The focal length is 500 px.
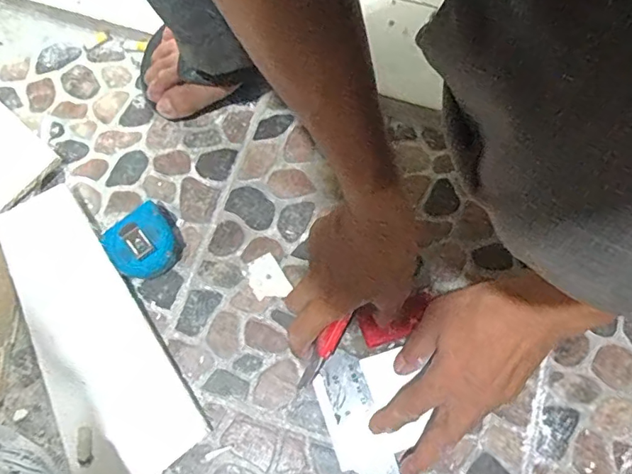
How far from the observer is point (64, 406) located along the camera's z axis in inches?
16.81

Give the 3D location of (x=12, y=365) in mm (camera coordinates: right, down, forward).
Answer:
(-272, 116, 452)

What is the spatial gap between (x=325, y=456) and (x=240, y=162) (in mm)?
290

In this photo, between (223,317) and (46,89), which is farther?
(46,89)

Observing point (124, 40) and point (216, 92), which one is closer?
point (216, 92)

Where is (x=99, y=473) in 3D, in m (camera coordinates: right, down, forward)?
(-0.178, 0.195, 0.415)

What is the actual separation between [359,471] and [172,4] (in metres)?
0.398

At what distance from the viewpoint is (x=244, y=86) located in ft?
1.723

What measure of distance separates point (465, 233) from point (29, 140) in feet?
1.471

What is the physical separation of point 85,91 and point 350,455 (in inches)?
17.96

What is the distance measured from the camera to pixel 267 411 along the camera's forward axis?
441 millimetres

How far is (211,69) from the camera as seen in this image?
44.1 centimetres

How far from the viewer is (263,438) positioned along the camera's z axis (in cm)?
43.4

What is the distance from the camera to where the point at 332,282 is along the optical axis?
0.382 metres

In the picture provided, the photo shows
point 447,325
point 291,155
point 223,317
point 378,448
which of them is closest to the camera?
point 447,325

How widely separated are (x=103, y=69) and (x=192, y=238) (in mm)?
224

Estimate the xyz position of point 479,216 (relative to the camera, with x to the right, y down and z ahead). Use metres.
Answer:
(0.158, -0.020, 0.480)

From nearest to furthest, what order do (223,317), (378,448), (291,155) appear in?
(378,448) → (223,317) → (291,155)

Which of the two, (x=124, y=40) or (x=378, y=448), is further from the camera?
(x=124, y=40)

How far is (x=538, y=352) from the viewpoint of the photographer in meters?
0.355

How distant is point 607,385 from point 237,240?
14.11 inches

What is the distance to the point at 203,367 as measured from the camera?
0.452m

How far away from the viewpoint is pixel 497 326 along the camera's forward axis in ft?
1.155
